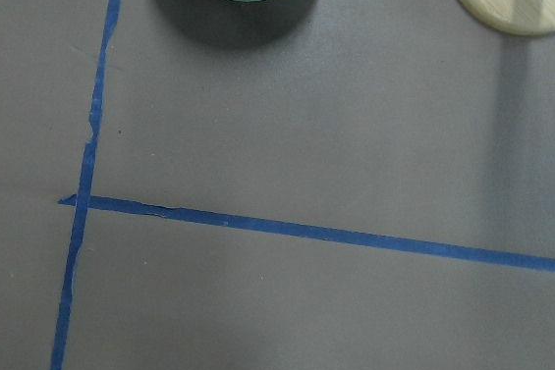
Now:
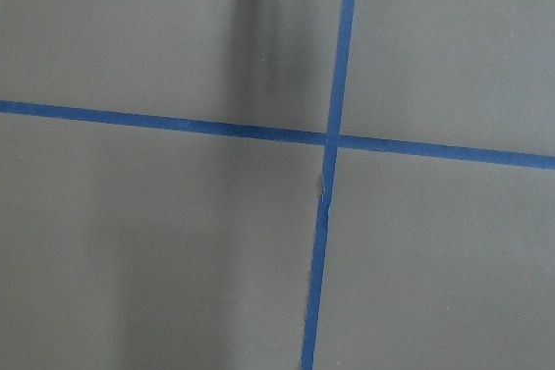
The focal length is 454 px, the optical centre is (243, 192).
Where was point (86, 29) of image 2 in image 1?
[336, 144]
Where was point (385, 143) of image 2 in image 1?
out of view
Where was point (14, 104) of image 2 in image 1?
[255, 221]
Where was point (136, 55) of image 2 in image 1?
[388, 174]
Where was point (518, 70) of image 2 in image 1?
out of view
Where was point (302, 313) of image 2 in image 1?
out of view
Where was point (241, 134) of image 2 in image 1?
[499, 261]
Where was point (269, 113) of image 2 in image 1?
[528, 240]
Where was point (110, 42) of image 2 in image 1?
[361, 159]
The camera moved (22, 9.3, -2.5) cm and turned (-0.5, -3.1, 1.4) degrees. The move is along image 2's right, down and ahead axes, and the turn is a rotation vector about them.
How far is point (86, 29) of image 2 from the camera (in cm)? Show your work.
Same point in image 1: (336, 144)
Lens distortion: small
With the camera's turn undone = (336, 144) rotated by (0.5, 3.1, -1.4) degrees = (361, 137)
Shift in x = 361 - 86 = 275 px
Pixels from centre = 361 - 243 = 118 px
Depth = (focal length × move right - pixels from centre × move ahead) / shift = (454 × 22 - 118 × (-2.5)) / 275 = (9988 - (-295)) / 275 = 10283 / 275 = 37.4 cm
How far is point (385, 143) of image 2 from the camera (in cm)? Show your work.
Same point in image 1: out of view, so can't triangulate
Depth ≈ 35.9 cm
